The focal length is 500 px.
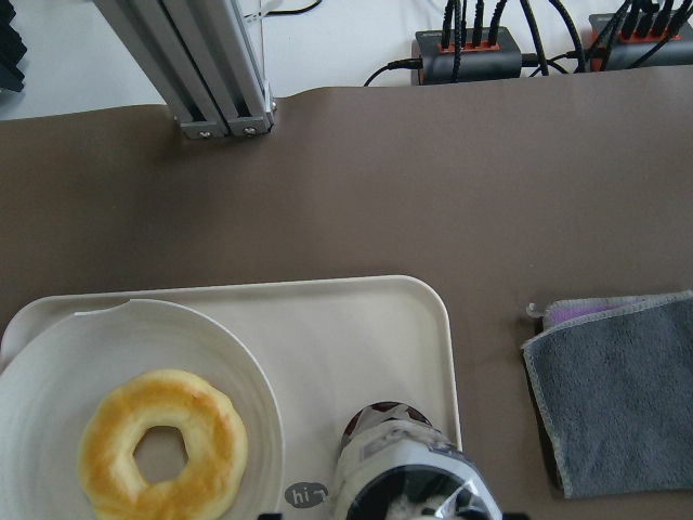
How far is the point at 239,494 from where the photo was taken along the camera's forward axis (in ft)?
1.06

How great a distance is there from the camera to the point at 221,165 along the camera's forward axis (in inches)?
14.93

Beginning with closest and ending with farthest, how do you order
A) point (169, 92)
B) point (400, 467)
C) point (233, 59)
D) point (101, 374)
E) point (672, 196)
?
point (400, 467) < point (233, 59) < point (169, 92) < point (101, 374) < point (672, 196)

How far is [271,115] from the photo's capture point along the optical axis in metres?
0.37

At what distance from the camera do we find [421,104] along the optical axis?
15.25 inches

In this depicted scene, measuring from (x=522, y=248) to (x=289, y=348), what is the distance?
182 millimetres

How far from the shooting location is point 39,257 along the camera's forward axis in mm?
367

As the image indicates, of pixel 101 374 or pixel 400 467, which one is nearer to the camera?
pixel 400 467

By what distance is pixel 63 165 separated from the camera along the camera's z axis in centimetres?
38.1

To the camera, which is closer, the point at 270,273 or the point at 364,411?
the point at 364,411

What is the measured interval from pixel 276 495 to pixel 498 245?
8.93 inches

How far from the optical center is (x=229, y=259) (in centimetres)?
36.5

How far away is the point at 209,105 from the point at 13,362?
0.21 metres

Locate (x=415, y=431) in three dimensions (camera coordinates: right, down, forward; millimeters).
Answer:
(33, 85, 246)

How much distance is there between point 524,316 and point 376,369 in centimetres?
11.2

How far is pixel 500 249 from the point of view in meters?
0.36

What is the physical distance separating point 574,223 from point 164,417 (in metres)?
0.31

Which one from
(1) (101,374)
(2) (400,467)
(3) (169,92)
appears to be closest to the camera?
(2) (400,467)

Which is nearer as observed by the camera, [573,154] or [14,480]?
[14,480]

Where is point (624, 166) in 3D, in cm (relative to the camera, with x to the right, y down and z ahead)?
(20.7, -6.9, 37.5)

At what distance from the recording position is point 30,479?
0.33 m

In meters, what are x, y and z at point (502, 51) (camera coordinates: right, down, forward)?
(0.148, -0.197, 0.477)

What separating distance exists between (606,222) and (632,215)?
20 millimetres
